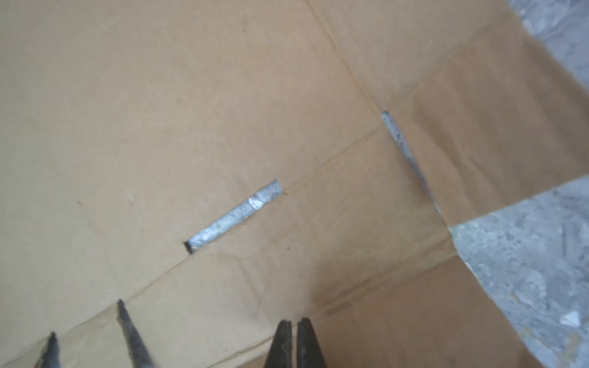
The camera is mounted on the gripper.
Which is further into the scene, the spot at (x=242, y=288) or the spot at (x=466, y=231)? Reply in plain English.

The spot at (x=242, y=288) is the more distant one.

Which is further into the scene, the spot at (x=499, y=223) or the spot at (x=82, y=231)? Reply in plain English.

The spot at (x=82, y=231) is the more distant one.

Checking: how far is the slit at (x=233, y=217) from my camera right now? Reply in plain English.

The slit at (x=233, y=217) sits about 5 inches away.

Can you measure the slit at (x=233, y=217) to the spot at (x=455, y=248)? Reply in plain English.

Around 4 inches, point to point.

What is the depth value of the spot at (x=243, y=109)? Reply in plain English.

That's 5 inches.

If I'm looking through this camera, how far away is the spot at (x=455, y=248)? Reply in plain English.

4 inches from the camera.

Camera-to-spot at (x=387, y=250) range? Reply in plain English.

Depth: 4 inches.

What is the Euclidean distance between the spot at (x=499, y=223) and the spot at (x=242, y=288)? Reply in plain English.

~4 inches

